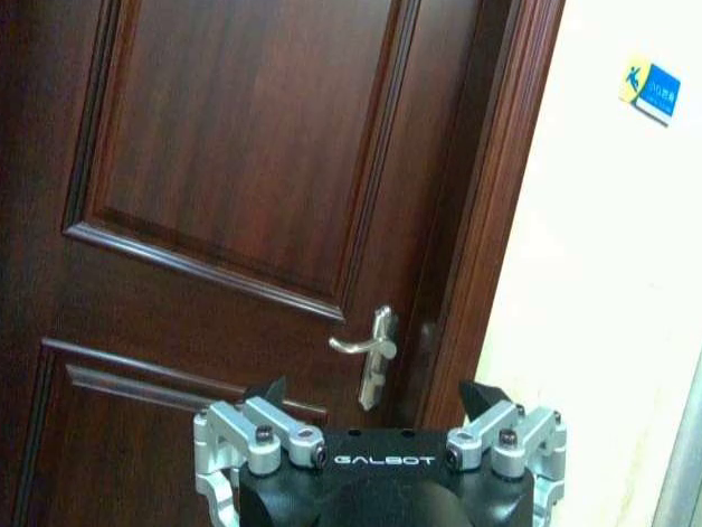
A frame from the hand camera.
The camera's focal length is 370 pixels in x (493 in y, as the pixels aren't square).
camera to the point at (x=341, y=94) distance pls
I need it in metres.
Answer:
Relative to the camera, the point at (x=341, y=94) sits at a depth of 0.588 m.
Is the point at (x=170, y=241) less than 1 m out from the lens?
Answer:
yes
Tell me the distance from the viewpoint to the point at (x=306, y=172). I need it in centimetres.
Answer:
The camera sees the point at (x=306, y=172) at a depth of 58.6 cm.
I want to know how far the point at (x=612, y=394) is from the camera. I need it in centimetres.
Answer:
The distance from the camera to the point at (x=612, y=394) is 64.1 cm.
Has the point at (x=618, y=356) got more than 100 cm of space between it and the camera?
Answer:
no
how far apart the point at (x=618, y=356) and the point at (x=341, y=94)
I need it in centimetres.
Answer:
From the point at (x=618, y=356) to the point at (x=341, y=94) it is 59.5 cm.
